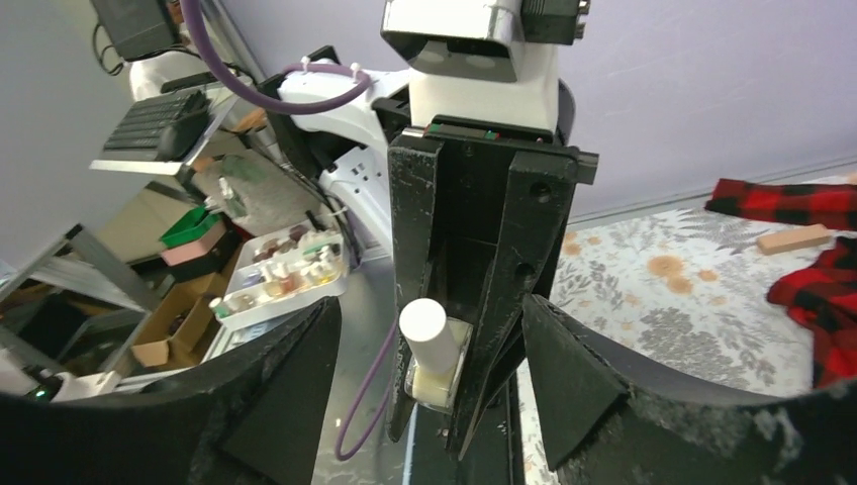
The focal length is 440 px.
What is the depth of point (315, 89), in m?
0.402
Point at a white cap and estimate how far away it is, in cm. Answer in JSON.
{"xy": [423, 327], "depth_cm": 14.5}
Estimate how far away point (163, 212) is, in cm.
255.9
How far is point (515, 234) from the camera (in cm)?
16.5
